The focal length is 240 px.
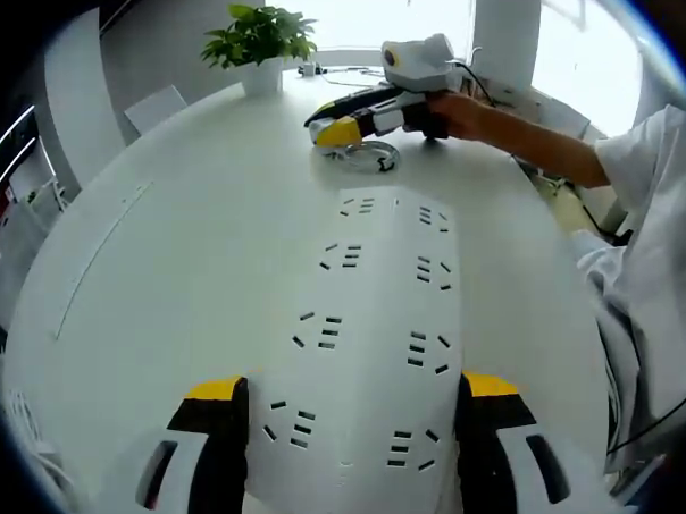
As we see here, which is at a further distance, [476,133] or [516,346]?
[476,133]

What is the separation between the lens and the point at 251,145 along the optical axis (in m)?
0.318

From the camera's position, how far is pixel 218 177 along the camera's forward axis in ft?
0.863

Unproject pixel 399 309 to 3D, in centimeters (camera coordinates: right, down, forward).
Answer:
(2.8, 2.6, 11.5)

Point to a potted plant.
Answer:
[261,44]

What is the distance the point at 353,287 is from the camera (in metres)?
0.124

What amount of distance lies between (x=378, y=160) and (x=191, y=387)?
266 mm

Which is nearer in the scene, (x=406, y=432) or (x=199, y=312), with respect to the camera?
(x=406, y=432)

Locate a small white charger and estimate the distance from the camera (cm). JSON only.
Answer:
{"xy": [365, 154], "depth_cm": 26.6}

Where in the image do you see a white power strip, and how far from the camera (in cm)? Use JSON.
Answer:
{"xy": [369, 336], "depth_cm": 10.4}

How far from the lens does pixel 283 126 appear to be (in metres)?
0.363

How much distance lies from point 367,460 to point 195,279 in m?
0.171

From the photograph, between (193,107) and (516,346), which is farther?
(193,107)

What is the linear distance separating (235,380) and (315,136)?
0.256 meters

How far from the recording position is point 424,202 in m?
0.169

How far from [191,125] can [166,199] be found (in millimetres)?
418

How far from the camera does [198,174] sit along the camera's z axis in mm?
278

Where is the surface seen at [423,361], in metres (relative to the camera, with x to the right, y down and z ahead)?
(0.036, 0.047, 0.096)

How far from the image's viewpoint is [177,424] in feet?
0.173

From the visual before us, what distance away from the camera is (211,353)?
0.127 m
